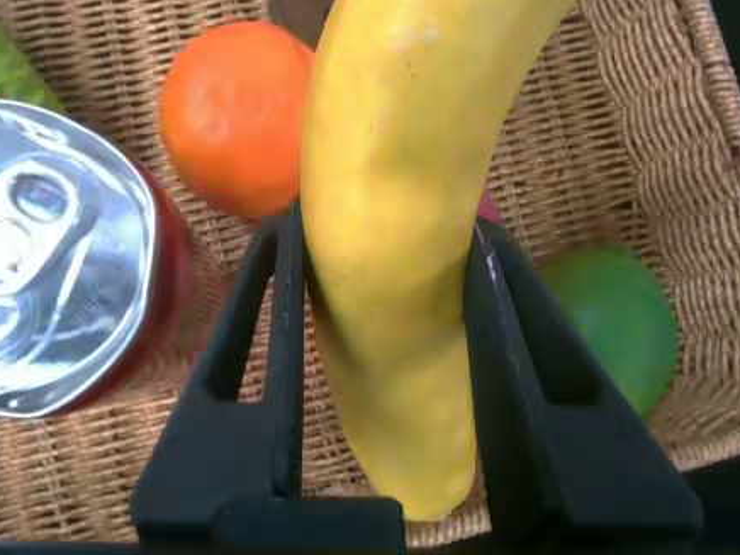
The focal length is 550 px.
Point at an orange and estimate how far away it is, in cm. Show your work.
Pixel: (231, 102)
Endpoints: (222, 210), (241, 22)
Size in the image = sqrt((241 - 222)**2 + (210 - 22)**2) = 189 px
Physical size ~ 6.5 cm
Distance from the camera = focal length * physical size / size in the image = 550 * 6.5 / 189 = 18.9 cm
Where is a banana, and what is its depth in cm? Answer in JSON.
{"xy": [450, 11], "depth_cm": 8.2}
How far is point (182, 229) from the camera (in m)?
0.116
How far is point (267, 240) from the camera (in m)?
0.110
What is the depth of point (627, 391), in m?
0.195
